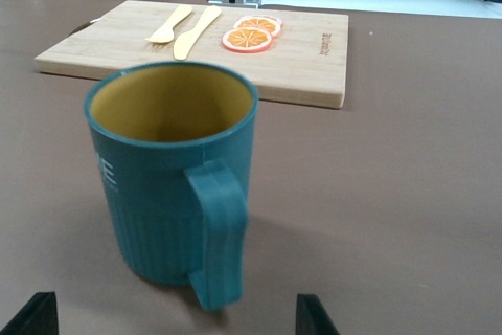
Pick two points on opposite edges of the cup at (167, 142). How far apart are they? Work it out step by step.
Real span: about 11.8 cm
Endpoints: (155, 283), (174, 62)
Apparent span = sqrt((174 - 155)^2 + (283 - 62)^2) = 222 px
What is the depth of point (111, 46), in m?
0.47
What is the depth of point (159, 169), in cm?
16.7
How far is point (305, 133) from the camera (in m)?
0.34
